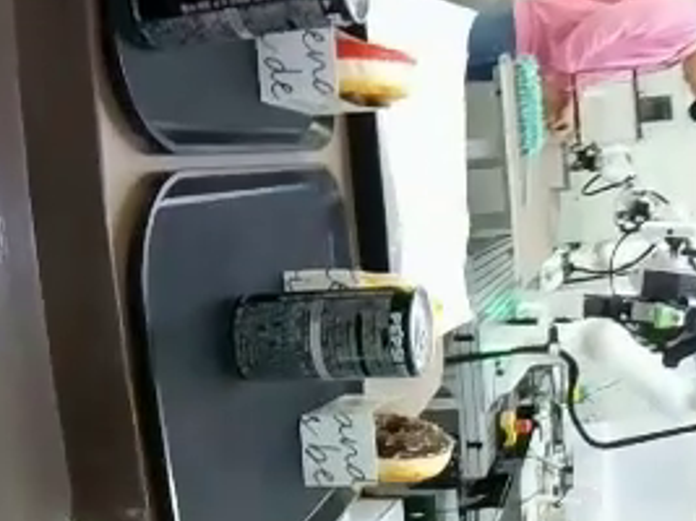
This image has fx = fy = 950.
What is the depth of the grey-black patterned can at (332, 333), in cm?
55.5
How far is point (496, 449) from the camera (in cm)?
274.8
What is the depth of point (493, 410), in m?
2.730
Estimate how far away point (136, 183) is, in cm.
45.4
